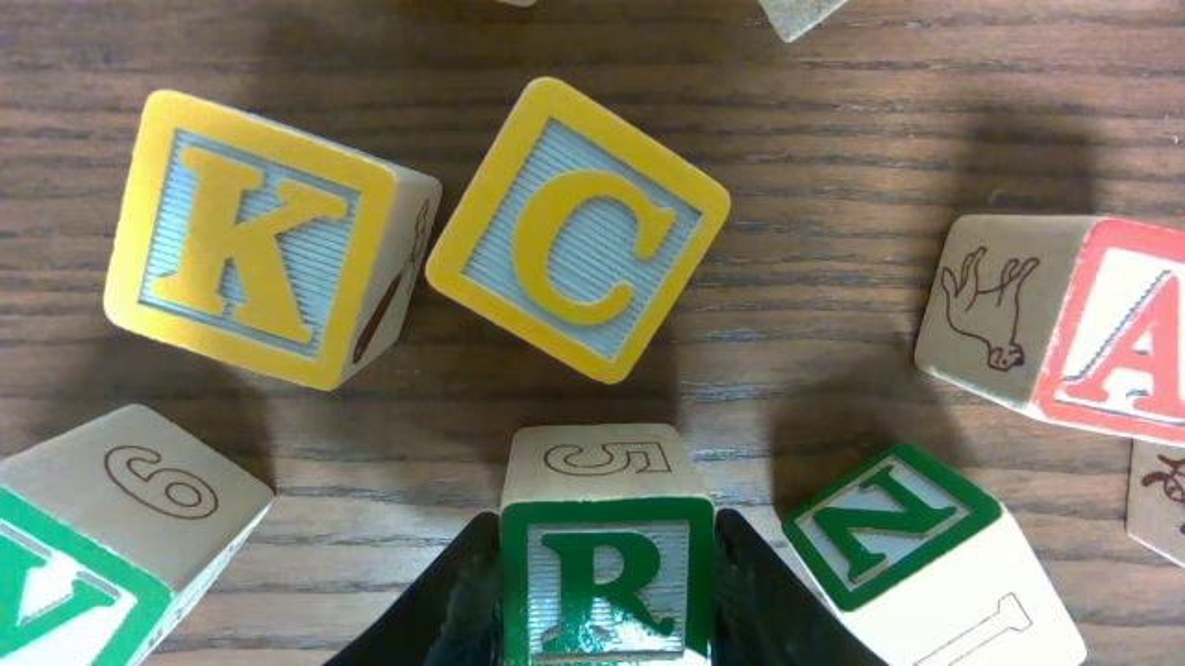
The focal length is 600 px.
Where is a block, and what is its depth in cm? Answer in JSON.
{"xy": [273, 232], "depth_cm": 7.2}
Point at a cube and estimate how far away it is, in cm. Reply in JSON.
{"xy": [586, 222], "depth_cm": 7.5}
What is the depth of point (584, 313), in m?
0.077
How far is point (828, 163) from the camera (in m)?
0.106
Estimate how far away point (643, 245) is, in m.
0.075
